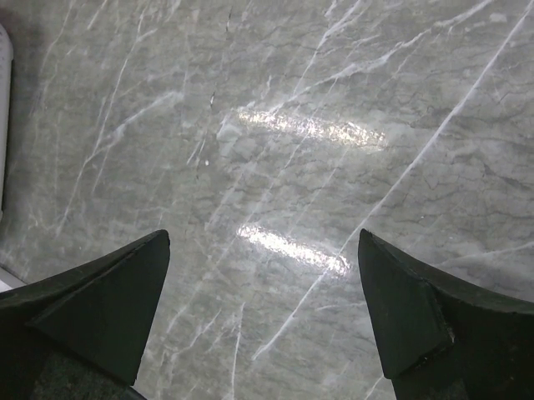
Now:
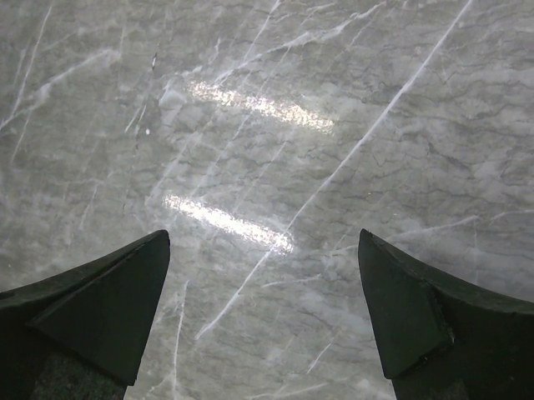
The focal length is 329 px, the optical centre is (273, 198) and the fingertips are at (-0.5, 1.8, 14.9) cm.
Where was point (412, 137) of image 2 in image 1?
[465, 159]
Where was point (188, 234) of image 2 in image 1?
[244, 258]
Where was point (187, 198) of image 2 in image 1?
[243, 224]
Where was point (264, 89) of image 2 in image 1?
[314, 119]
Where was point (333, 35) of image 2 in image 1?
[379, 64]
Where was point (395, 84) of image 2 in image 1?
[445, 107]
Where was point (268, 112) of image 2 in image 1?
[317, 141]
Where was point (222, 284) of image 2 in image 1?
[277, 306]
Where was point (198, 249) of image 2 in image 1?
[253, 272]
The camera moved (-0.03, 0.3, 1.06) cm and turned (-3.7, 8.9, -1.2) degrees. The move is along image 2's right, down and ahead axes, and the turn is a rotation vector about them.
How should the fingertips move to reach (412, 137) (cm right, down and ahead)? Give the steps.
Match in image 1: (465, 159)
Lens distortion: small
Without the rotation = (465, 159) rotated by (3.7, -8.9, 1.2) degrees = (404, 144)
Disparity in x = 404 - 412 = -8 px, too small to triangulate
Depth ≈ 20.7 cm
Right of the camera = (x - centre x) * depth / focal length = (412 - 273) * 20.7 / 329 = 8.7 cm
Down from the camera = (y - centre y) * depth / focal length = (137 - 198) * 20.7 / 329 = -3.8 cm
From the fingertips = (right, down, depth) - fingertips = (8.7, -3.8, 20.7) - (-0.5, 1.8, 14.9) = (9.2, -5.6, 5.8) cm
Between the fingers? no
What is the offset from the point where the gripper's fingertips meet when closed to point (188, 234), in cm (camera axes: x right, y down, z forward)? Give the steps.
Match in image 1: (244, 258)
Lens distortion: small
Without the rotation = (244, 258) rotated by (3.7, -8.9, 1.2) degrees = (191, 236)
Disparity in x = 191 - 188 = 3 px, too small to triangulate
Depth ≈ 26.3 cm
Right of the camera = (x - centre x) * depth / focal length = (188 - 273) * 26.3 / 329 = -6.8 cm
Down from the camera = (y - centre y) * depth / focal length = (234 - 198) * 26.3 / 329 = 2.9 cm
From the fingertips = (right, down, depth) - fingertips = (-6.8, 2.9, 26.3) - (-0.5, 1.8, 14.9) = (-6.3, 1.1, 11.4) cm
Between the fingers? no
